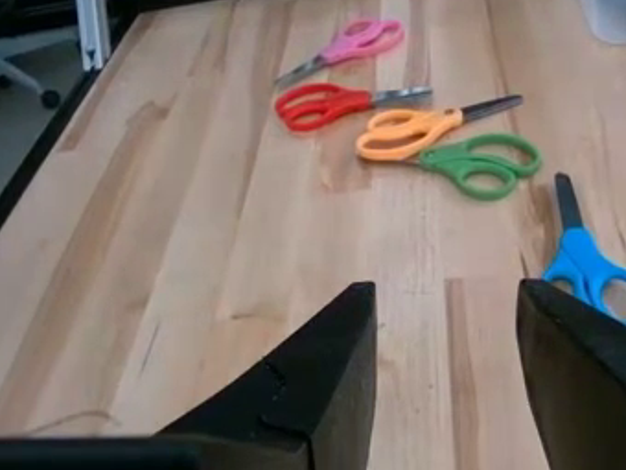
The left/right displacement of the blue scissors @ (593, 270) relative to the tool tip is 89 mm right.
The forward distance from the fingertips along the gripper's pointing direction to the blue scissors @ (593, 270) is 188 mm.
